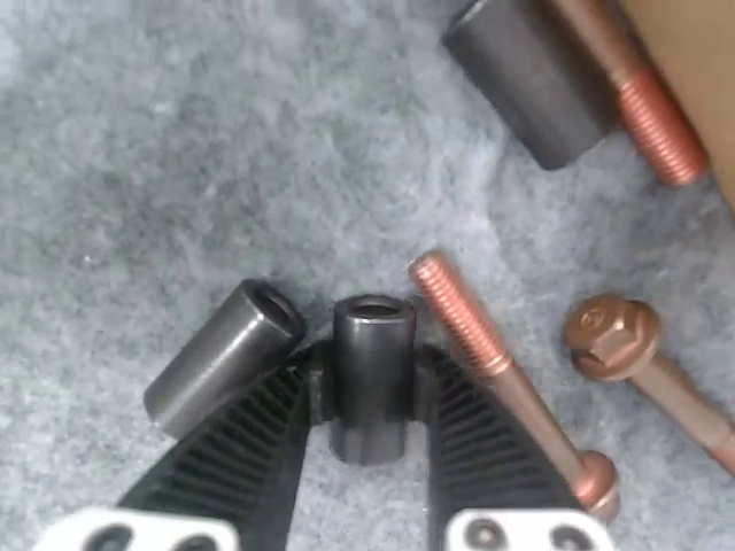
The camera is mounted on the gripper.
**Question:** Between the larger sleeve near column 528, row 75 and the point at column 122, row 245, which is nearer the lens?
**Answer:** larger sleeve near column 528, row 75

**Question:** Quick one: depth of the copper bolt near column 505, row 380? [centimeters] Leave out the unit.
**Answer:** 12.1

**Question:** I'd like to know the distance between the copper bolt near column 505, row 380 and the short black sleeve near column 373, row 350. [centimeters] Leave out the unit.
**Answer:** 3.5

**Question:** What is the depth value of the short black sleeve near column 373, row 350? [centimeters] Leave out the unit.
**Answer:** 10.8

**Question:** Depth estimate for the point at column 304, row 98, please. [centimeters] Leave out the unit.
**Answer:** 11.0

